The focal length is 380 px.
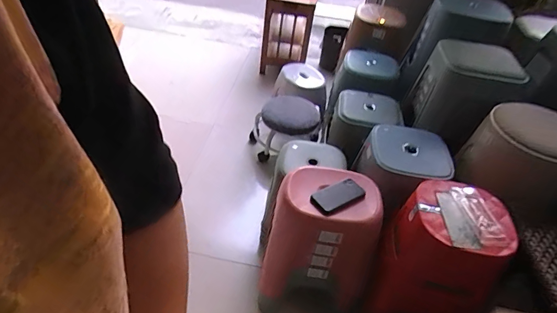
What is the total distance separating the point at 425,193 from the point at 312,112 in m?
0.909

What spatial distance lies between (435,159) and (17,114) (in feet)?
4.380

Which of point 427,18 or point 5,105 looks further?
point 427,18

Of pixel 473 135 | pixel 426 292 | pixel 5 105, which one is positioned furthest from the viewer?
pixel 473 135

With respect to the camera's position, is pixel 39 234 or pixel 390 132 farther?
pixel 390 132

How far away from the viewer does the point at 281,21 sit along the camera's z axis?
7.833ft

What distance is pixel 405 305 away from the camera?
1.117 metres

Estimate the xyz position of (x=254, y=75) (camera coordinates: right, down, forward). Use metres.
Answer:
(-0.166, -0.572, 2.678)

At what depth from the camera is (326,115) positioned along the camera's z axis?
6.201 ft

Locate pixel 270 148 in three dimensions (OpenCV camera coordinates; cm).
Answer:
(-4.1, -4.0, 186.7)

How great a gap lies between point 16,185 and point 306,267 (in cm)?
105.5

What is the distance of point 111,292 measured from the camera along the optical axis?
0.636 feet

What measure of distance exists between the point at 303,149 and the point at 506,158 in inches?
26.80

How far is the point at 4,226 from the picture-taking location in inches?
6.24

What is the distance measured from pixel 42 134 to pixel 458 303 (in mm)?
1123

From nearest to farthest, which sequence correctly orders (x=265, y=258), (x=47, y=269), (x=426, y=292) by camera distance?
(x=47, y=269), (x=426, y=292), (x=265, y=258)

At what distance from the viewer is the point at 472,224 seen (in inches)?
40.82

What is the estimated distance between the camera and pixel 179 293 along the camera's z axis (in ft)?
1.071

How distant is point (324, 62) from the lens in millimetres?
2653

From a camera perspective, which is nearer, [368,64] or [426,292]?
[426,292]

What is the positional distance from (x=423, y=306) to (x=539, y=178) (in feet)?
2.002

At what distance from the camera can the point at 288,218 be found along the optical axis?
1072 mm

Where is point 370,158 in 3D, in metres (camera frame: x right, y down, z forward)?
(0.333, 0.006, 1.388)
